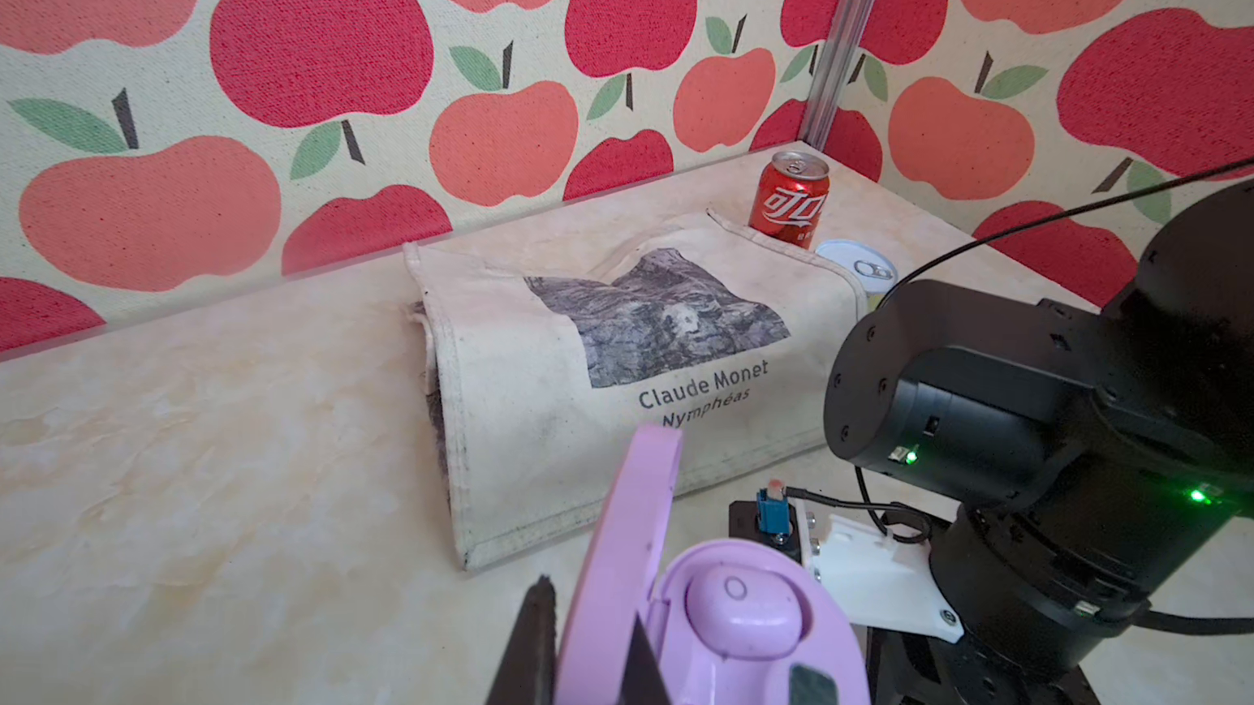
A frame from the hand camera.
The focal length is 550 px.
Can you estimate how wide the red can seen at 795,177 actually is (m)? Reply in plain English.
The width across the red can seen at 795,177 works out to 0.06 meters.
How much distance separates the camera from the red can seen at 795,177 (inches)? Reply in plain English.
Measured from the camera, the red can seen at 795,177 is 20 inches away.
